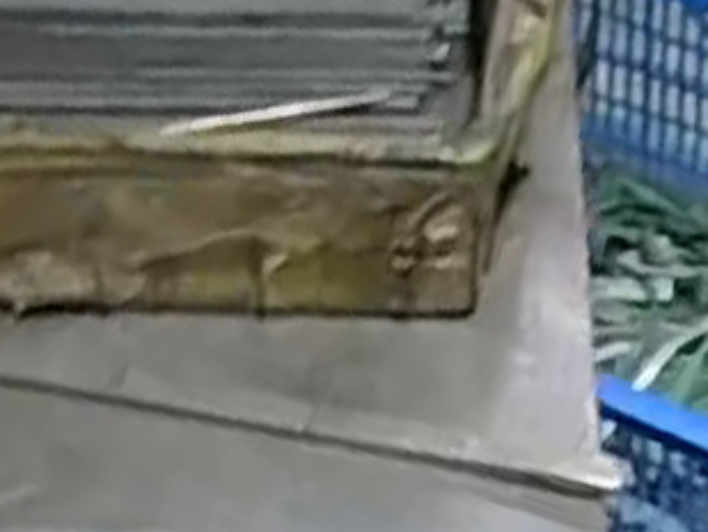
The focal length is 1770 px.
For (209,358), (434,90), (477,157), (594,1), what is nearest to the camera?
(477,157)

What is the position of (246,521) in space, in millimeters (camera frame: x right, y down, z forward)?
(-29, 69, 490)

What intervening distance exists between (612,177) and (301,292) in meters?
0.949

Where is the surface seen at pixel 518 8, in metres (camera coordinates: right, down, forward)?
(0.049, -0.076, 0.520)

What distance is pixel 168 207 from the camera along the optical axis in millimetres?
517

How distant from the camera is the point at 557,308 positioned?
535mm

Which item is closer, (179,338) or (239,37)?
(179,338)

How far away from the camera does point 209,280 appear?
53.4 centimetres

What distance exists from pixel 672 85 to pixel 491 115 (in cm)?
90.7

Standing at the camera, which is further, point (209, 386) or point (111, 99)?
point (111, 99)

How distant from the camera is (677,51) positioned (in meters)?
1.353

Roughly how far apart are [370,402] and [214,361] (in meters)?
0.048

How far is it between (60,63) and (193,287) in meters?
0.107

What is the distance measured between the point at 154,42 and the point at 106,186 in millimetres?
105

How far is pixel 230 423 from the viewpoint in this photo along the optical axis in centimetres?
51.1

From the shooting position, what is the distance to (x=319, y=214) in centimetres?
50.6

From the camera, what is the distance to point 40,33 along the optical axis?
1.963 feet

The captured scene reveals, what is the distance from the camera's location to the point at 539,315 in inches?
20.95

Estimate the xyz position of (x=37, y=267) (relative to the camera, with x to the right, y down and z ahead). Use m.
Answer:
(-0.092, 0.000, 0.534)

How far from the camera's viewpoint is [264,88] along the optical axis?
0.602 m

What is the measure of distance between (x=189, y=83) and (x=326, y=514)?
0.176m

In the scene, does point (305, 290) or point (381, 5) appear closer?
point (305, 290)

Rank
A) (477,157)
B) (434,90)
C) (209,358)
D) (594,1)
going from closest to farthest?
(477,157)
(209,358)
(434,90)
(594,1)
